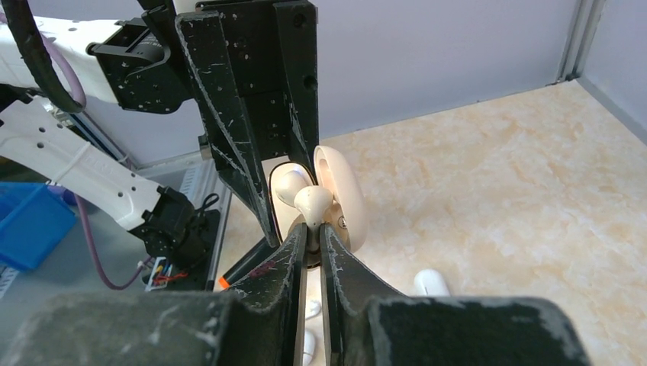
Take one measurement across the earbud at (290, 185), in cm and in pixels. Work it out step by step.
Actual size ≈ 1.5 cm
Edge pixels: (281, 200), (299, 173)
Size in the image = √((299 − 281)² + (200 − 173)²) = 32 px
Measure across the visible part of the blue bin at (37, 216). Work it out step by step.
Actual size ≈ 16.9 cm
Edge pixels: (38, 184), (38, 265)
Size in the image = 265 − 184 = 81 px
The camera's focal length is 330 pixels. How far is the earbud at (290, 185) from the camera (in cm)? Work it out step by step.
Distance from the camera = focal length × actual size / size in the image = 330 × 1.5 / 32 = 15.5 cm
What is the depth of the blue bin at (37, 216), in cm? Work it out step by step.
Distance from the camera = focal length × actual size / size in the image = 330 × 16.9 / 81 = 68.9 cm
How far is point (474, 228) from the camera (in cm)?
48.5
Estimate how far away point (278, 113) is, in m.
0.217
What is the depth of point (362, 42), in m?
0.634
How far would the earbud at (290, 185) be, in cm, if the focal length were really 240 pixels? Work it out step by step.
Distance from the camera = focal length × actual size / size in the image = 240 × 1.5 / 32 = 11.2 cm
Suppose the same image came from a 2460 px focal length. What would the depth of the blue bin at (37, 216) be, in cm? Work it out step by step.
Distance from the camera = focal length × actual size / size in the image = 2460 × 16.9 / 81 = 513.3 cm
